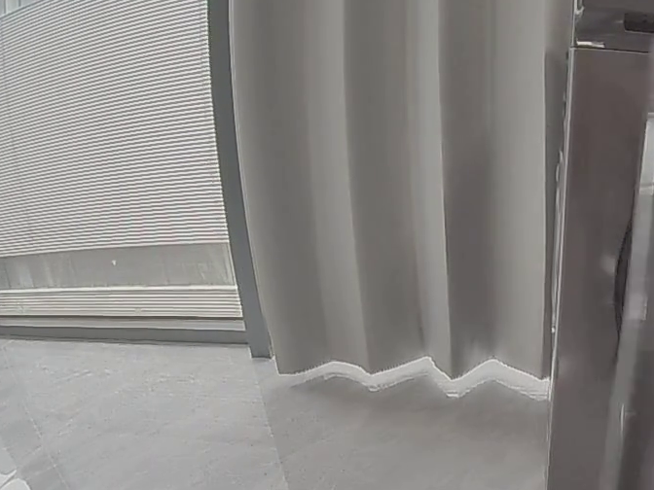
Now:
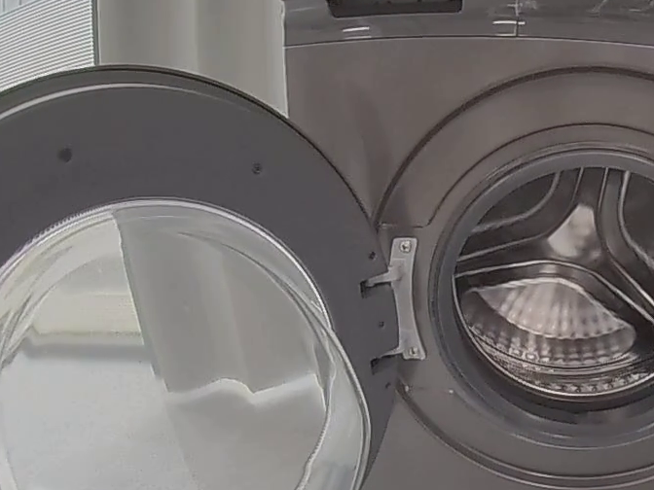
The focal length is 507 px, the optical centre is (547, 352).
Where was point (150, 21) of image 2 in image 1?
[287, 4]
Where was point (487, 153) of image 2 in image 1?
out of view
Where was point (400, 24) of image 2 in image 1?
out of view
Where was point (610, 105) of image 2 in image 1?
out of view
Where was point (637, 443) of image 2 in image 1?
out of view
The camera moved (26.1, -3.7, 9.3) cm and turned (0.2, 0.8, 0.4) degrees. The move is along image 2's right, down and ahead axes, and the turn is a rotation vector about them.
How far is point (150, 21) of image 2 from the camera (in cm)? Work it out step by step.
In image 1: (287, 4)
Lens distortion: too large to triangulate
Depth ≈ 76.2 cm
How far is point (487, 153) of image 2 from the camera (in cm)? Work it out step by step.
In image 1: out of view, so can't triangulate
Depth ≈ 44.5 cm
